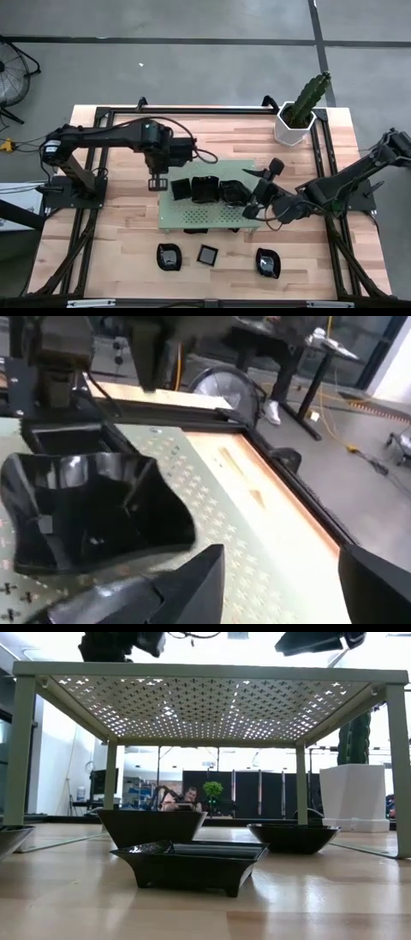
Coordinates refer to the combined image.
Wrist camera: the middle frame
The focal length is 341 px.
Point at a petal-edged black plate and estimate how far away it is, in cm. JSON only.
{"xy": [85, 509], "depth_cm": 22.1}
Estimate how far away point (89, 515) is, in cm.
21.8
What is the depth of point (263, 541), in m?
0.261
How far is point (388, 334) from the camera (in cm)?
507.1
